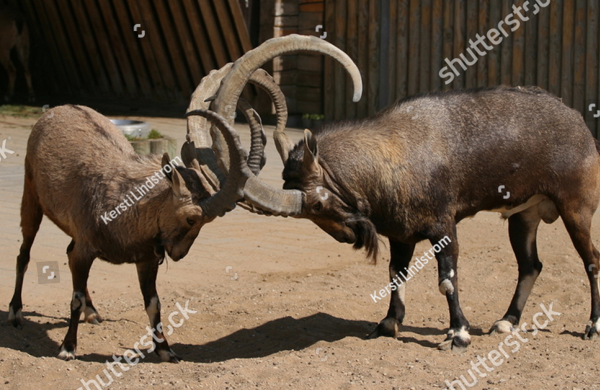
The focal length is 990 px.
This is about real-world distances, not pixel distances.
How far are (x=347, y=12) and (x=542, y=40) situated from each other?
3930mm

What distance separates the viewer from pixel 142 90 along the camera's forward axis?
2054 centimetres

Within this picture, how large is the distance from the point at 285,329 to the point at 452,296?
4.51 ft

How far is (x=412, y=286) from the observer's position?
892 cm

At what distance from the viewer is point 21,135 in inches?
657

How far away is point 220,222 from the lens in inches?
443

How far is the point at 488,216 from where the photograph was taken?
38.2 feet

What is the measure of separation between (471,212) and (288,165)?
1527 millimetres

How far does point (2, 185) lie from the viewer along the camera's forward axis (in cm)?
1263

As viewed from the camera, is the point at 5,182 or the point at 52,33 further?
the point at 52,33

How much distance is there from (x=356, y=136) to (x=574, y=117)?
181 centimetres

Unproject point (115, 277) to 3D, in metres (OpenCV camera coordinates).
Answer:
(-1.69, 0.75, 9.05)

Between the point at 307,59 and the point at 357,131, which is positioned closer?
the point at 357,131

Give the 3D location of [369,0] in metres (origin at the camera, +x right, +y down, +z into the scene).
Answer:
(1.20, -3.37, 17.16)

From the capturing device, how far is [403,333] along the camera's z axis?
25.2ft

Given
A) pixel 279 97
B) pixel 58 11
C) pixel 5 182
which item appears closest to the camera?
pixel 279 97

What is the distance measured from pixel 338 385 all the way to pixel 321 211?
1.29 metres

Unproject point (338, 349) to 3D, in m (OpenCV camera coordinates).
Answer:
(0.28, 1.11, 7.08)

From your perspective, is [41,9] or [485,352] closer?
[485,352]

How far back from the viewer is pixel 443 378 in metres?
6.32

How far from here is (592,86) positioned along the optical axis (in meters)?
14.6

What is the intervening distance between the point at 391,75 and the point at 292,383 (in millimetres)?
11436

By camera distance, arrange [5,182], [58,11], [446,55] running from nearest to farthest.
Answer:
[5,182] < [446,55] < [58,11]
